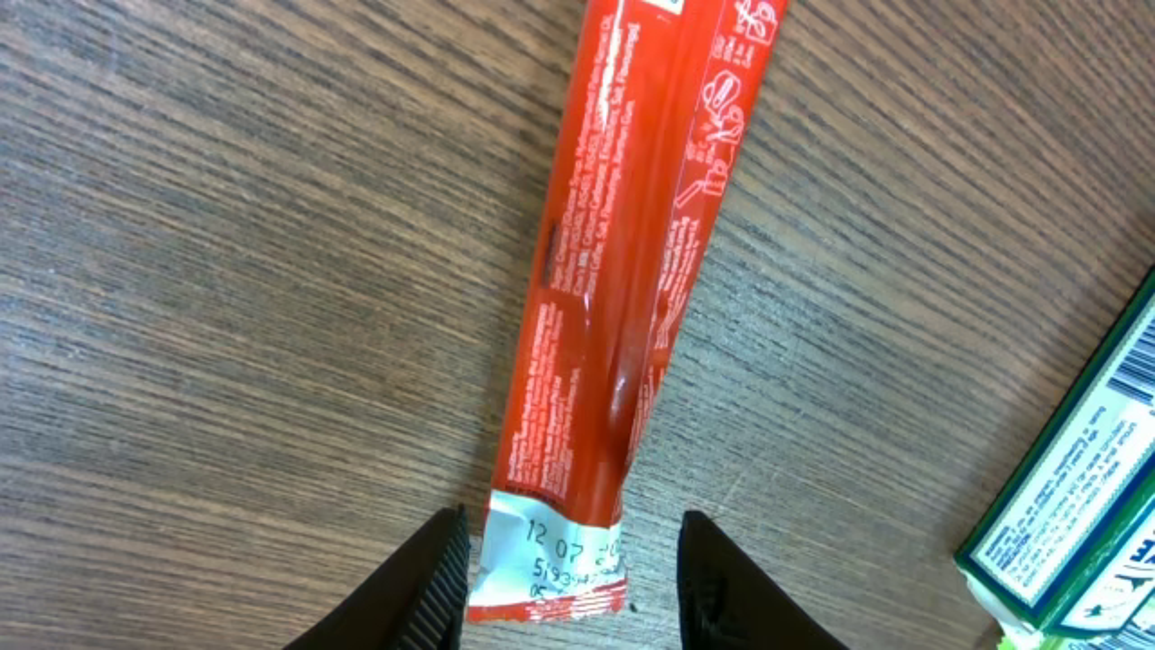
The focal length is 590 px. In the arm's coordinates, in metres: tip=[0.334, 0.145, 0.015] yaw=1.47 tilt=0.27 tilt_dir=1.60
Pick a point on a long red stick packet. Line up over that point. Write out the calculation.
Long red stick packet: pixel (672, 53)
Going straight down, the gripper lands at: (558, 505)
Offset right in the picture ~ 0.019 m
Offset up in the picture ~ 0.072 m
Picture right, in the arm's axes = (cos(yaw), sin(yaw)) = (cos(1.47), sin(1.47)) = (0.101, 0.995)
Picture up, in the arm's axes = (-sin(yaw), cos(yaw)) = (-0.995, 0.101)
Move = offset right * picture right + offset up * picture up = 0.019 * (0.101, 0.995) + 0.072 * (-0.995, 0.101) = (-0.070, 0.026) m
New position = tip + move = (0.334, 0.145) + (-0.070, 0.026) = (0.264, 0.171) m
Distance to move = sqrt((-0.070)**2 + 0.026**2) = 0.075 m
Lined up to begin with (within 0.02 m)? 0.075 >= 0.02, so no
